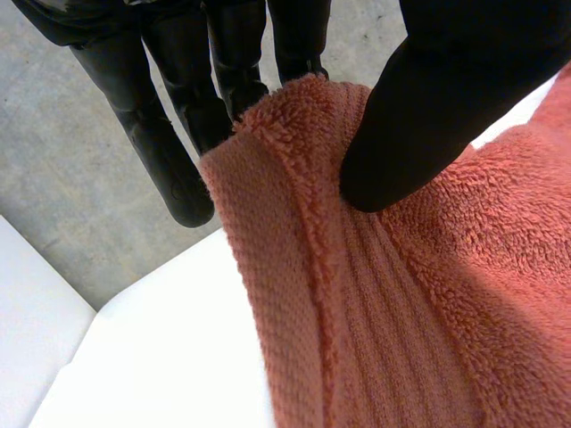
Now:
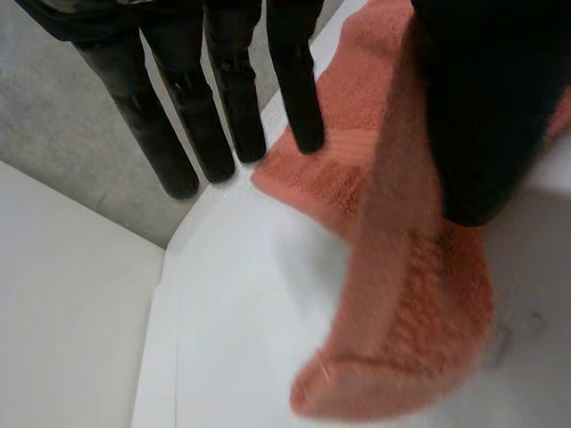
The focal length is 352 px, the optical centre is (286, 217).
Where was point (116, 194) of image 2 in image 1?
[69, 243]
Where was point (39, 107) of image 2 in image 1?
[29, 141]
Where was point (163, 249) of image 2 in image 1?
[95, 310]
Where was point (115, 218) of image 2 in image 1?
[58, 265]
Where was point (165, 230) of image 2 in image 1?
[105, 291]
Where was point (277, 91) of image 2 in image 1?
hidden
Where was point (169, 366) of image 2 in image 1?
out of view
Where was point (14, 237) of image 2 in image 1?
out of view
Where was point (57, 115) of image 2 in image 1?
[44, 154]
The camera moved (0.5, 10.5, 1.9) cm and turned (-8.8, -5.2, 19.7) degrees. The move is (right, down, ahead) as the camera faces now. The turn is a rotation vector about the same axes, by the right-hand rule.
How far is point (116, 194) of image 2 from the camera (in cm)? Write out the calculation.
Same point in image 1: (69, 243)
Lens distortion: small
With the camera's turn undone = (69, 243) rotated by (8.8, 5.2, -19.7) degrees = (124, 252)
Disparity in y = 252 − 194 = 58 px
Pixels from centre = 252 − 217 = 35 px
Depth = (focal length × move down − pixels from centre × move ahead) ÷ disparity = (352 × 10.5 − 35 × 1.9) ÷ 58 = (3696 − 66.5) ÷ 58 = 3629.5 ÷ 58 = 62.6 cm
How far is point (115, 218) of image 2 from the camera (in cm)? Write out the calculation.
Same point in image 1: (58, 265)
Lens distortion: small
With the camera's turn undone = (58, 265) rotated by (8.8, 5.2, -19.7) degrees = (123, 274)
Disparity in y = 274 − 218 = 56 px
Pixels from centre = 274 − 217 = 57 px
Depth = (focal length × move down − pixels from centre × move ahead) ÷ disparity = (352 × 10.5 − 57 × 1.9) ÷ 56 = (3696 − 108.3) ÷ 56 = 3587.7 ÷ 56 = 64.1 cm
